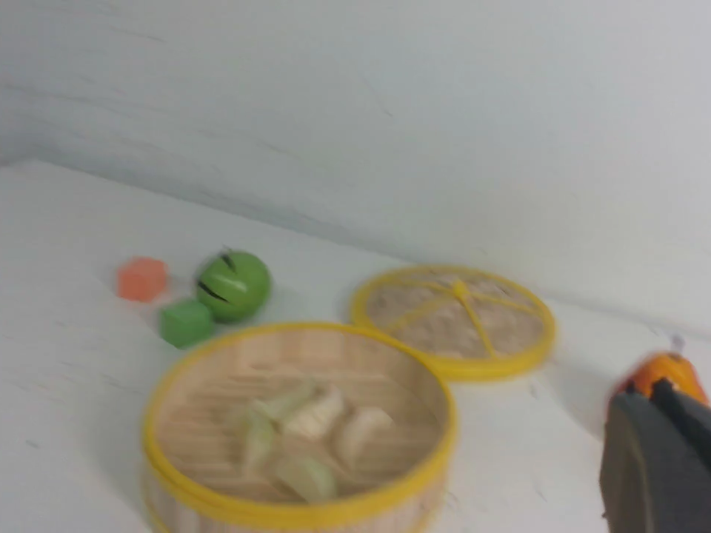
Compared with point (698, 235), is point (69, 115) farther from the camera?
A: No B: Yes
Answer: B
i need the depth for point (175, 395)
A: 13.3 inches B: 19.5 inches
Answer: B
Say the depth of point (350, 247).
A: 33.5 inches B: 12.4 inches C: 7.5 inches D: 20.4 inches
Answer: A
